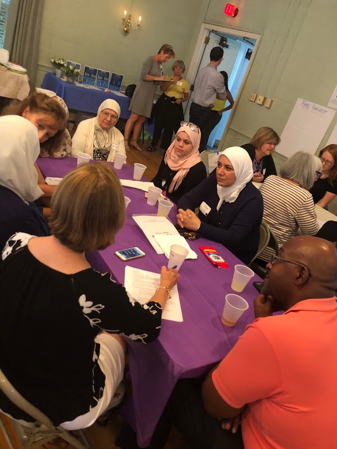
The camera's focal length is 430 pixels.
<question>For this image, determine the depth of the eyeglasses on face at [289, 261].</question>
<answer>1.44 meters</answer>
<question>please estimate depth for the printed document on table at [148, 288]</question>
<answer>1.58 meters</answer>
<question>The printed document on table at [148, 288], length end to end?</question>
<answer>0.27 meters</answer>
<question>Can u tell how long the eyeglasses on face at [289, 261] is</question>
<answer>0.14 meters</answer>
